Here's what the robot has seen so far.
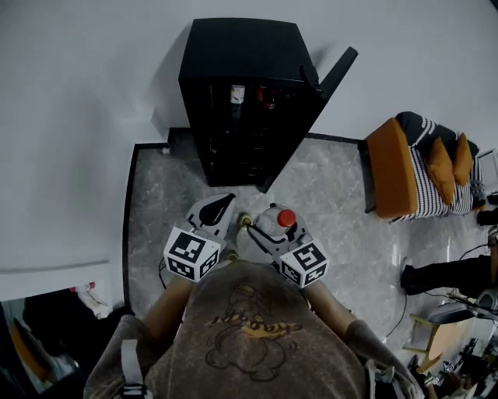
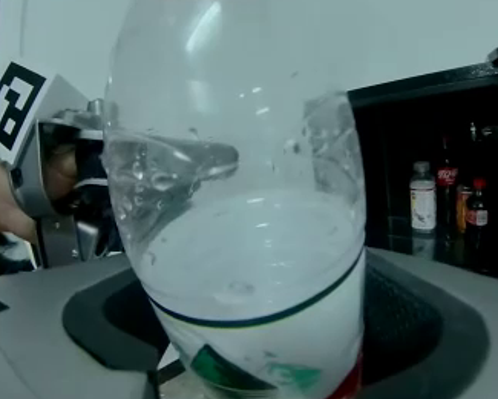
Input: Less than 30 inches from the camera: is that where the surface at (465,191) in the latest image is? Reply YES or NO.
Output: YES
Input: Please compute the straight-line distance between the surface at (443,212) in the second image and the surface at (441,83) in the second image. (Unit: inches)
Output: Approximately 16.4 inches
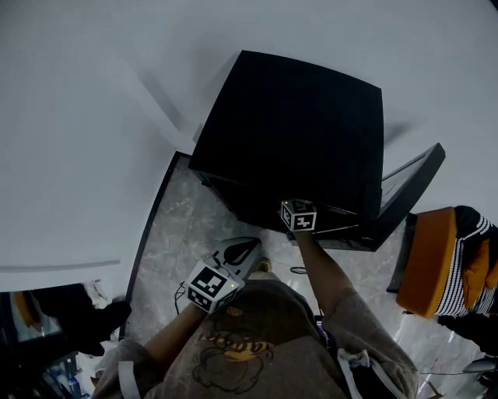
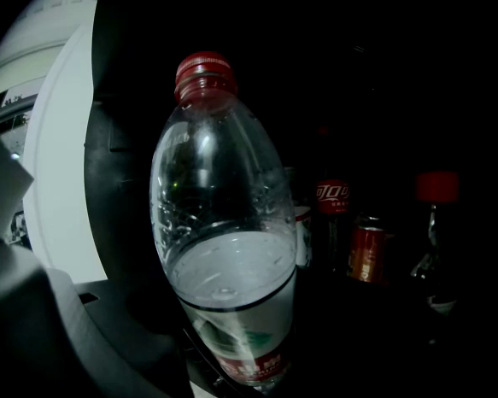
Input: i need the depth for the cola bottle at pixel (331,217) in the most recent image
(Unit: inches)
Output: Approximately 6.1 inches
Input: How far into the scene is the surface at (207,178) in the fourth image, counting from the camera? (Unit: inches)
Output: Approximately 2.8 inches
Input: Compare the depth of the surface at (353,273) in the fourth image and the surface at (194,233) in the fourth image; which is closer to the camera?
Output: The surface at (194,233) in the fourth image
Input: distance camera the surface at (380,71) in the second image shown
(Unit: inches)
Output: Approximately 22.4 inches
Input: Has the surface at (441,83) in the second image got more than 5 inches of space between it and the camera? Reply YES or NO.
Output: YES
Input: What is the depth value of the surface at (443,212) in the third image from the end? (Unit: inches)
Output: Approximately 20.2 inches
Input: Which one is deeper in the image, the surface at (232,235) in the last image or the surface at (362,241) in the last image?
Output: The surface at (362,241) in the last image
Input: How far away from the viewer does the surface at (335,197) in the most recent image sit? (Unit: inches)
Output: Approximately 6.0 inches
